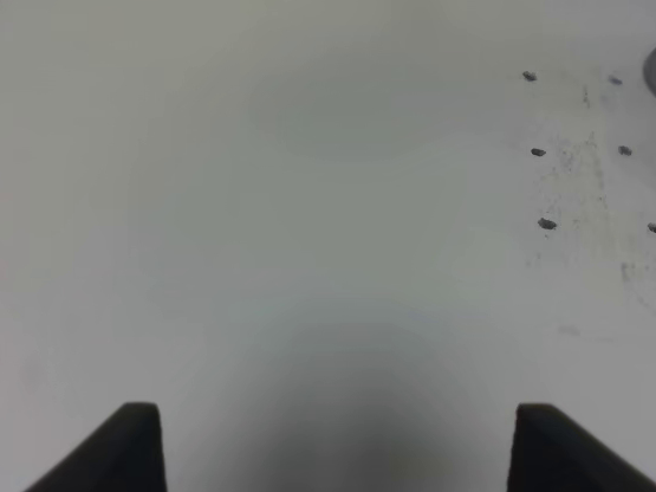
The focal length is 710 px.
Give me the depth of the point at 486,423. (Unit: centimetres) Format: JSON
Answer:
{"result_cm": 37.2}
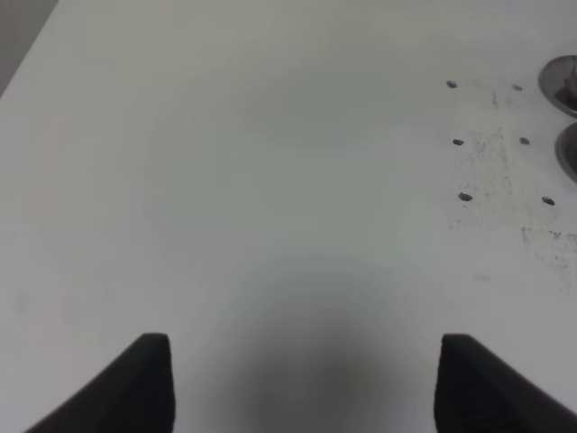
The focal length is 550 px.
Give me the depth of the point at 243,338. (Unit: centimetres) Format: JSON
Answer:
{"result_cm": 37.0}
